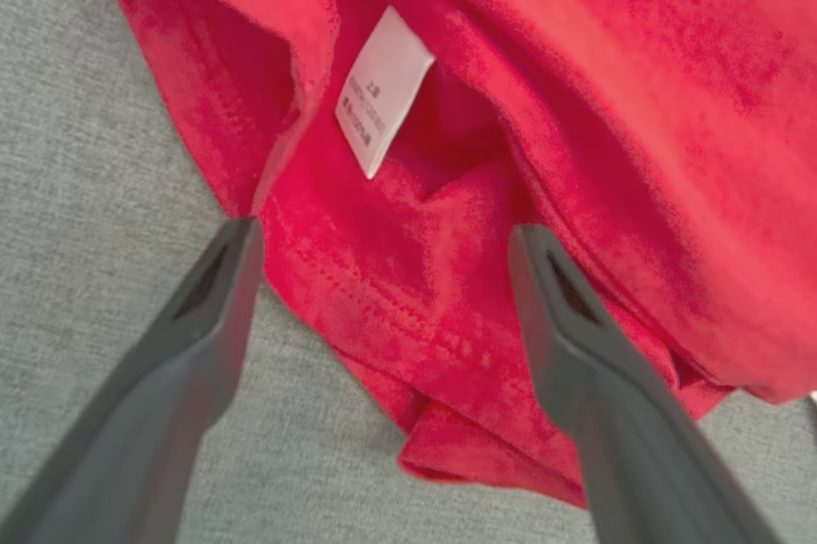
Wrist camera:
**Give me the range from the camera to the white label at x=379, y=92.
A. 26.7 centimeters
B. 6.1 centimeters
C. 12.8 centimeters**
C

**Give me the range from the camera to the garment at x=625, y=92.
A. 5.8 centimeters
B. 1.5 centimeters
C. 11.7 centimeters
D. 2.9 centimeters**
C

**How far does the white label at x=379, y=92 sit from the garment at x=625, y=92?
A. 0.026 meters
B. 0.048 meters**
B

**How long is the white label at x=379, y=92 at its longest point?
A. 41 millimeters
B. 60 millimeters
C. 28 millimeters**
C

